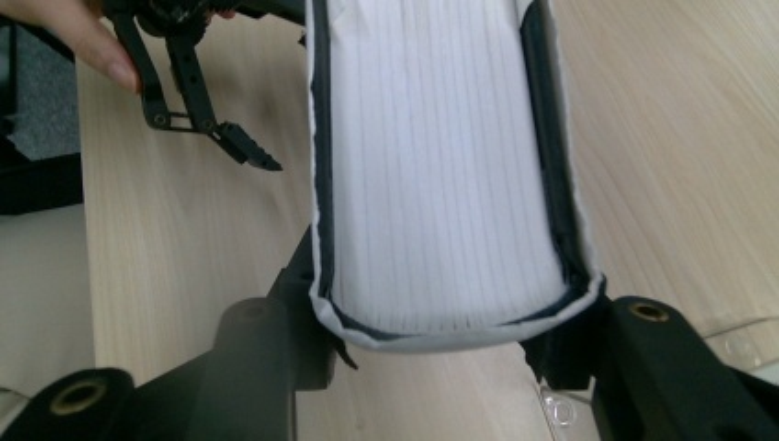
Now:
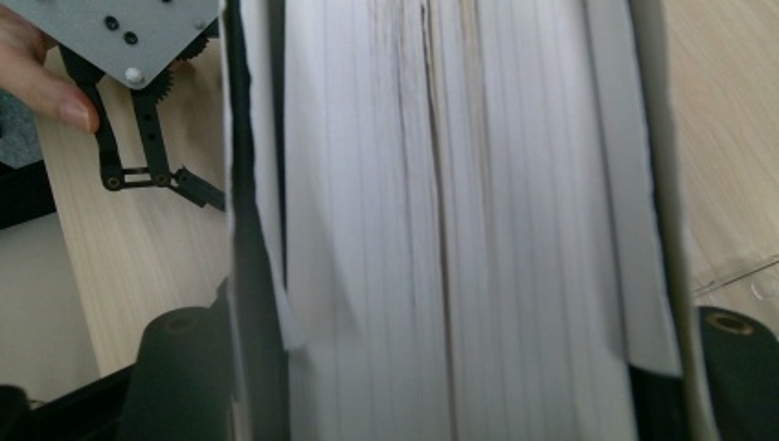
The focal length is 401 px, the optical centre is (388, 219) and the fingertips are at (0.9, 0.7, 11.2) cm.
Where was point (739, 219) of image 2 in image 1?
[715, 282]
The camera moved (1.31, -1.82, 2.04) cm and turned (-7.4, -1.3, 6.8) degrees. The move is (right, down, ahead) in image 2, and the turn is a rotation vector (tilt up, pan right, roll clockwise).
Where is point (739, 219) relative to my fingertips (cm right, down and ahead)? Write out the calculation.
Same point in image 1: (715, 282)
Lens distortion: small
With the camera's turn undone = (715, 282) rotated by (7.4, 1.3, -6.8) degrees = (731, 190)
Shift in y = 190 - 219 = -29 px
Pixels from centre = 190 - 219 = -29 px
Depth = (focal length * move down - pixels from centre * move ahead) / shift = (401 * (-1.82) - (-29) * 2.04) / (-29) = (-729.82 - (-59.16)) / (-29) = -670.66 / (-29) = 23.1 cm
Right of the camera ≈ 20.4 cm
Down from the camera ≈ 0.0 cm
Offset = (right, down, depth) - fingertips = (20.4, 0.0, 23.1) - (0.9, 0.7, 11.2) = (19.5, -0.7, 11.9) cm
Between the fingers? no
